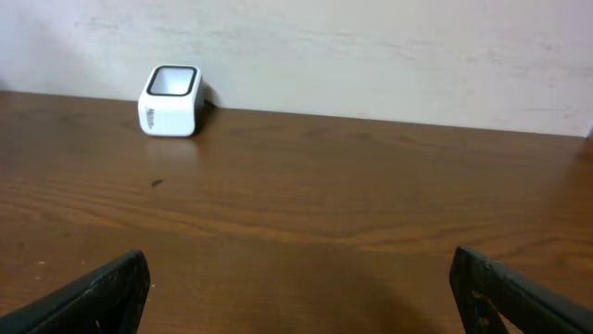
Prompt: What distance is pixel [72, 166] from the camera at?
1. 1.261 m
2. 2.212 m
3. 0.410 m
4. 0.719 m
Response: 3

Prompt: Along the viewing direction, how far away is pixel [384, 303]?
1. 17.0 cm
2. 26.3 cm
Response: 2

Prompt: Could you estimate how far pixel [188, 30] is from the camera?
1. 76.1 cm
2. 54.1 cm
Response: 2

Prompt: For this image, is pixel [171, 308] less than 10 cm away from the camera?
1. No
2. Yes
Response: 1

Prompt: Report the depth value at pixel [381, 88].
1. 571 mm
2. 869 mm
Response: 1

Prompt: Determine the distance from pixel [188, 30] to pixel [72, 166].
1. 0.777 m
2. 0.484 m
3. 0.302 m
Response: 3

